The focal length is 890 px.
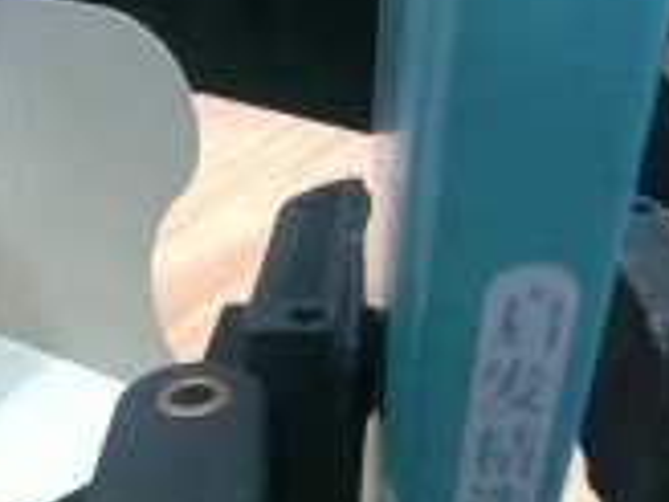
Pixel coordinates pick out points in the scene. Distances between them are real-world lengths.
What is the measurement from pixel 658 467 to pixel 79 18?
0.294m

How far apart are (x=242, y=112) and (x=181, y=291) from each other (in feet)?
0.829

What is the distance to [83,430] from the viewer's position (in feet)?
1.237

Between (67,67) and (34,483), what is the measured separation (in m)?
0.161

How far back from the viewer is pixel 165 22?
1701 mm

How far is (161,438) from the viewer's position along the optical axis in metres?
0.067

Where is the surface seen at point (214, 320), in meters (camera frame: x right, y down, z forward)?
(-0.060, 0.035, 0.449)

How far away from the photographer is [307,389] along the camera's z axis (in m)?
0.077

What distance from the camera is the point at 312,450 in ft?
0.259

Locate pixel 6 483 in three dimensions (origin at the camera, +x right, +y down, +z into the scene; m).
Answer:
(-0.127, 0.090, 0.351)

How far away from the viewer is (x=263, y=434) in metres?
0.068

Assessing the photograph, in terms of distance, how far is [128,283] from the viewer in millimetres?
374

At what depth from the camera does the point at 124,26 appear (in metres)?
0.317
